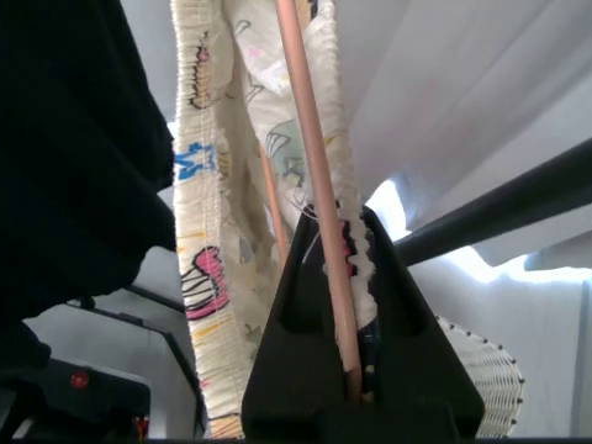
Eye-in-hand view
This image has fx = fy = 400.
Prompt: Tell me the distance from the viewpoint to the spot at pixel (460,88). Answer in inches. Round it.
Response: 26 inches

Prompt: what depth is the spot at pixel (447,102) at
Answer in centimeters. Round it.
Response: 69 centimeters

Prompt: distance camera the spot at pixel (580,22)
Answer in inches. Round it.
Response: 19 inches

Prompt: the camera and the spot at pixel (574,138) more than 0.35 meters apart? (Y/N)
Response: Y

